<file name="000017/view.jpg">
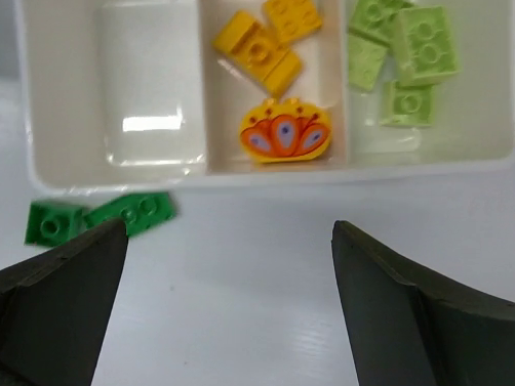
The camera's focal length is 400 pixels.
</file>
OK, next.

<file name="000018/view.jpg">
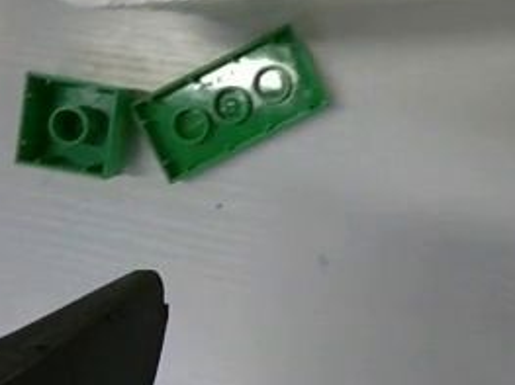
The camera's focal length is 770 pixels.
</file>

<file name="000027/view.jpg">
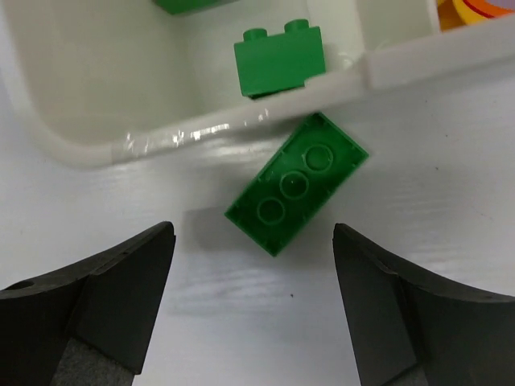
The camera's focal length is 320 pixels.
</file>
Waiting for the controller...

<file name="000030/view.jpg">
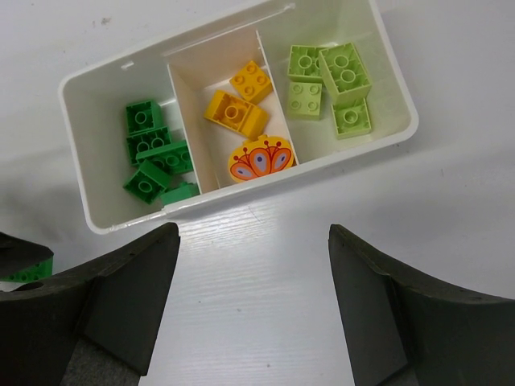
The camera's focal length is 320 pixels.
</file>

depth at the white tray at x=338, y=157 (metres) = 0.229
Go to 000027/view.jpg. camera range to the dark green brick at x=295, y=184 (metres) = 0.140
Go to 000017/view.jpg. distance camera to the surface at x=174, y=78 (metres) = 0.294
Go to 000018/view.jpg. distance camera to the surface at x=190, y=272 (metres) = 0.295
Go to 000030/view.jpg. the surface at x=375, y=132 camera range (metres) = 0.301
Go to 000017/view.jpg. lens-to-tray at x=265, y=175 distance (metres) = 0.216
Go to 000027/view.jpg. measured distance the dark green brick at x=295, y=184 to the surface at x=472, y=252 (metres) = 0.092
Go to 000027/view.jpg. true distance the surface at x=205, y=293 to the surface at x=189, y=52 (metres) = 0.121
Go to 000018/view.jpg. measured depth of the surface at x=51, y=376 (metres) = 0.108
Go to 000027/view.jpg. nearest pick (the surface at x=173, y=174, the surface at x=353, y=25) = surface at x=353, y=25
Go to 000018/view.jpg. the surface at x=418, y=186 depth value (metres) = 0.279
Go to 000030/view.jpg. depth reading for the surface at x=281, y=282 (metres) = 0.320
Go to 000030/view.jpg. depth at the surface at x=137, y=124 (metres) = 0.339
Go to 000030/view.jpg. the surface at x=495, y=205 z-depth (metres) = 0.293
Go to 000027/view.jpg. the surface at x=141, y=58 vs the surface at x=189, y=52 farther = surface at x=189, y=52
